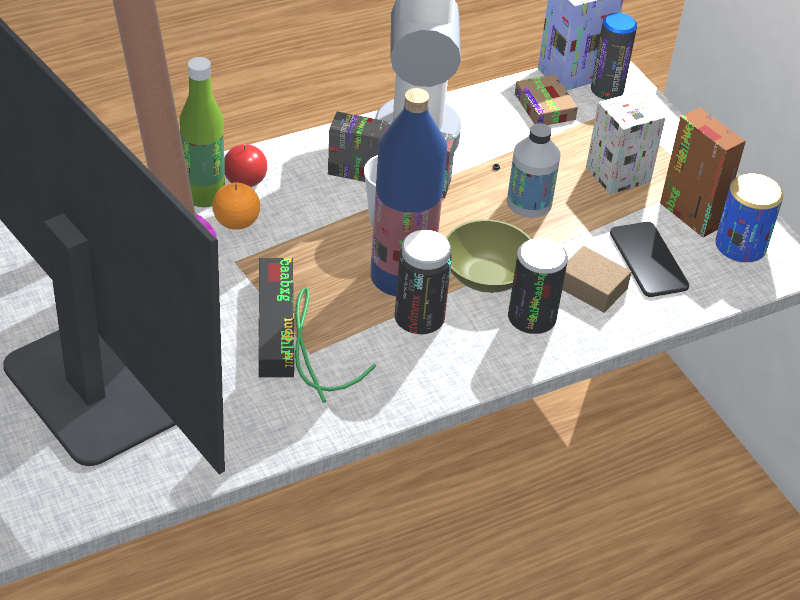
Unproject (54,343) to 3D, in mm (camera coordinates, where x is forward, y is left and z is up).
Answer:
(2020, 446, -56)

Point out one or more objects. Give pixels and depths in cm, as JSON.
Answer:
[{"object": "can", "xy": [749, 217], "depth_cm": 215.7}, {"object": "box", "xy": [595, 279], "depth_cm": 212.7}]

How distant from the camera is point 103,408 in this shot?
194.8 cm

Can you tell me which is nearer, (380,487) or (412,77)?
(412,77)

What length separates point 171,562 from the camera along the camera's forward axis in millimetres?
2570

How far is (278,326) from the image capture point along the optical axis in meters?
2.030

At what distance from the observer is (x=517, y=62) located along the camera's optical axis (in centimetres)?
359.5

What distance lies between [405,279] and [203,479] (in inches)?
14.47

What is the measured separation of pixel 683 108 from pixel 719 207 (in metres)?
0.500

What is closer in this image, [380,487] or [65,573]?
[65,573]

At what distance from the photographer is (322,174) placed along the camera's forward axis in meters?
2.301

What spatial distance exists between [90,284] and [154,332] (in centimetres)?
14.0

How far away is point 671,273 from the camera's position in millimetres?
2184

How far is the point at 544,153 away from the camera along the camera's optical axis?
2192mm

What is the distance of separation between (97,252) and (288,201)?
20.86 inches

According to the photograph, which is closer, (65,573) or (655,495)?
(65,573)

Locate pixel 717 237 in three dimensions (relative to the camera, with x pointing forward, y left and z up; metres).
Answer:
(2.230, -0.453, 0.089)

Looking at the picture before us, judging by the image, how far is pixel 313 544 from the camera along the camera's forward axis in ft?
8.571
